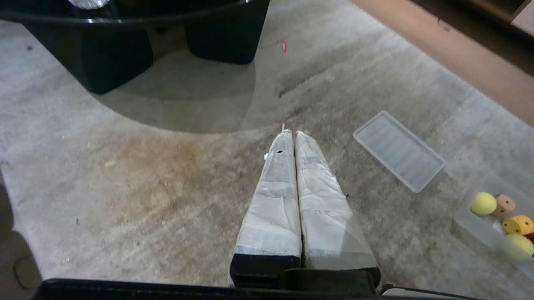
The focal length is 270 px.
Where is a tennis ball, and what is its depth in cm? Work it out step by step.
Position in the image: (484, 205)
Edge pixels: (480, 214), (490, 194)
Apparent size = sqrt((490 - 480)**2 + (214 - 194)**2) = 22 px
Physical size ~ 6.3 cm
Distance from the camera = focal length * physical size / apparent size = 270 * 6.3 / 22 = 77.3 cm
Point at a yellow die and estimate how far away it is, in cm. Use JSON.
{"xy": [518, 225], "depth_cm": 72.7}
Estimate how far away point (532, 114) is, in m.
1.04
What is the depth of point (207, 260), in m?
0.65
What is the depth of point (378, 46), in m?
1.15
